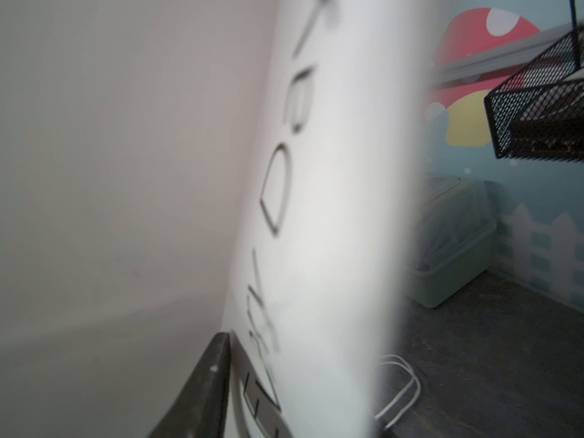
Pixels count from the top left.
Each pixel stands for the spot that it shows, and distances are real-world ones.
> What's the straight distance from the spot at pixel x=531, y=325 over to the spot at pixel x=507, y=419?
17.9cm
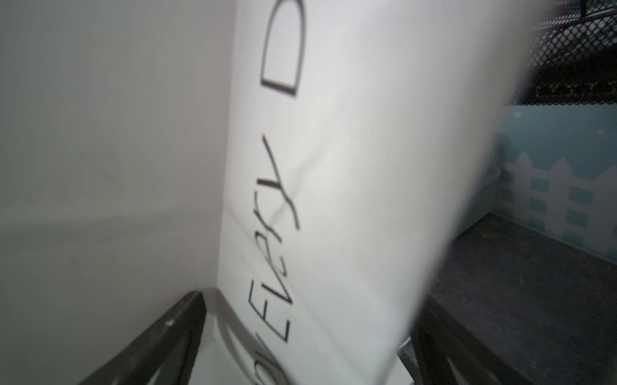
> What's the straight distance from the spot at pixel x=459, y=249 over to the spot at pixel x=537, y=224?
18.2cm
